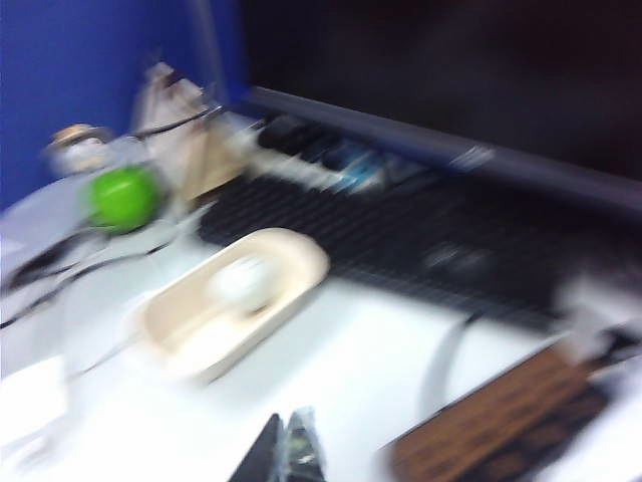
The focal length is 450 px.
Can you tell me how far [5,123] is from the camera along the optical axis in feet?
1.907

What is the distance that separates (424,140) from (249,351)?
0.280 m

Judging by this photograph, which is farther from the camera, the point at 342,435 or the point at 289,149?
the point at 289,149

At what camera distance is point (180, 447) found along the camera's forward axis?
383mm

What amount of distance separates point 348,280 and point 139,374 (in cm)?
23.4

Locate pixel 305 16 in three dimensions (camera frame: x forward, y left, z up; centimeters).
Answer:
(48.3, 2.3, 23.5)

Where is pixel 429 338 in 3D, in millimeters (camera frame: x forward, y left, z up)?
(452, -102, -98)

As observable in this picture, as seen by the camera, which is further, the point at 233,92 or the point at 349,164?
the point at 233,92

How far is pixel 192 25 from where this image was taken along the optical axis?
2.490 feet

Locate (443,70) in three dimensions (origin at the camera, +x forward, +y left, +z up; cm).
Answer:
(42.3, -10.8, 15.6)

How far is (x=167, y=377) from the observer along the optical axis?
0.436 meters

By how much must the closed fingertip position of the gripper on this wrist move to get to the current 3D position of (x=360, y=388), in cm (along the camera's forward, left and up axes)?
(32.0, -4.0, -9.8)

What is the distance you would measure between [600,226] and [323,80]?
1.220 ft

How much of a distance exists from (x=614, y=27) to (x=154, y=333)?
45.8 cm

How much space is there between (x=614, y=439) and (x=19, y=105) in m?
0.741

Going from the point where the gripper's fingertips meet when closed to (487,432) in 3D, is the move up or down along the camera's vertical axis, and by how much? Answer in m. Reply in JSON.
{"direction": "down", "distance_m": 0.107}

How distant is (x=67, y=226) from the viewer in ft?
1.869

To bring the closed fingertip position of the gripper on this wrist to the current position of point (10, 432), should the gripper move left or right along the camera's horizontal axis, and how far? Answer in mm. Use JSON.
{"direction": "left", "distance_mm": 248}

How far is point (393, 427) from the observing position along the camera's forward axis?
0.386 meters

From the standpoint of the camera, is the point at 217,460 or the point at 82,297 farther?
the point at 82,297

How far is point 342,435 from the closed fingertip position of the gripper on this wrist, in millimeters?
315

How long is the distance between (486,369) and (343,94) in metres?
0.320

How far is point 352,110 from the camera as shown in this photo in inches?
20.16

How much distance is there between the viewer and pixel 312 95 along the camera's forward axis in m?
0.536

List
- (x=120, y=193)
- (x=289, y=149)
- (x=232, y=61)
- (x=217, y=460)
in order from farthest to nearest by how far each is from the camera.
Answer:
(x=232, y=61) > (x=289, y=149) > (x=120, y=193) > (x=217, y=460)

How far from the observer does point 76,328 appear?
48.7cm

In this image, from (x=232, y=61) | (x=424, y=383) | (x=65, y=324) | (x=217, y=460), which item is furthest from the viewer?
(x=232, y=61)
